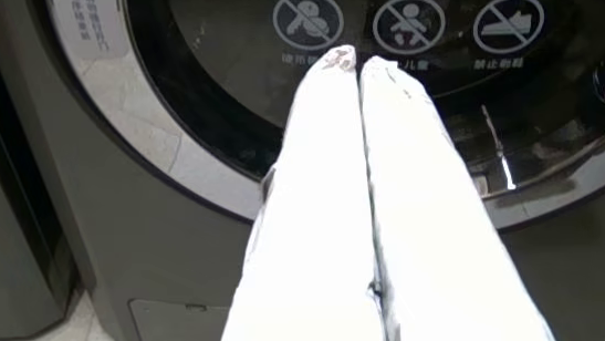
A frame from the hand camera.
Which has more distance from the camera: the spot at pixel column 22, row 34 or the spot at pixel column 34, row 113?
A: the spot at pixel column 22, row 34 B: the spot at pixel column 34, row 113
B

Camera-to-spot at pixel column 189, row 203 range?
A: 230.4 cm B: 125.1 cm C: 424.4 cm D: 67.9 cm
D

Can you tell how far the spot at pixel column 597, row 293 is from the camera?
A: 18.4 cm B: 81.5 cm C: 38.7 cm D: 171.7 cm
B

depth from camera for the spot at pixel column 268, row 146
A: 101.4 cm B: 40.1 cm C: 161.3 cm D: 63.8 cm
D

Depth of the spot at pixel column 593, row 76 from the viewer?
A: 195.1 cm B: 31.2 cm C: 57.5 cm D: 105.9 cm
C

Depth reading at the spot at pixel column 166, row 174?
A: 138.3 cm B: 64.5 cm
B

